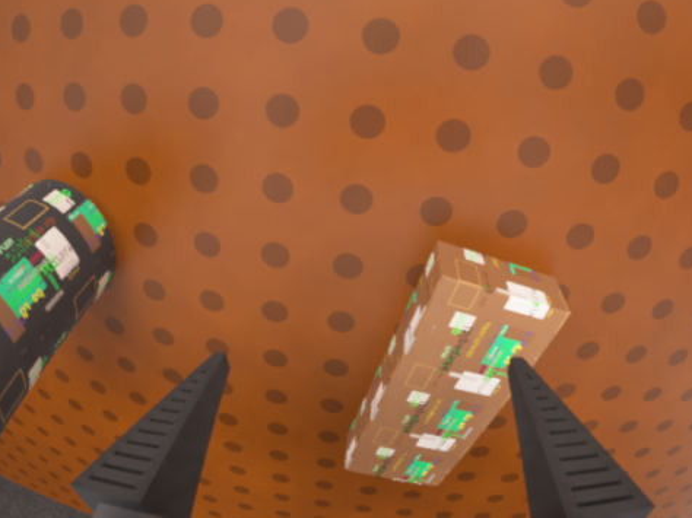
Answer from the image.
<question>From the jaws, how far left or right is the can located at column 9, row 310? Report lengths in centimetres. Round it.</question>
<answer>left 13 cm</answer>
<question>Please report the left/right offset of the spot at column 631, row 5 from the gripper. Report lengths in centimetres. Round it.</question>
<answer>right 10 cm</answer>
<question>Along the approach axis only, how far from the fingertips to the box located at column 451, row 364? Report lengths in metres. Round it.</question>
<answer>0.05 m</answer>
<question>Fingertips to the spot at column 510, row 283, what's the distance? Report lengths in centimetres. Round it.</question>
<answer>8 cm</answer>
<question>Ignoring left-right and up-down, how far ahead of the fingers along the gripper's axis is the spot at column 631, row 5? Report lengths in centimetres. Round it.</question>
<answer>7 cm</answer>
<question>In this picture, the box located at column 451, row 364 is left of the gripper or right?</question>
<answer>right</answer>
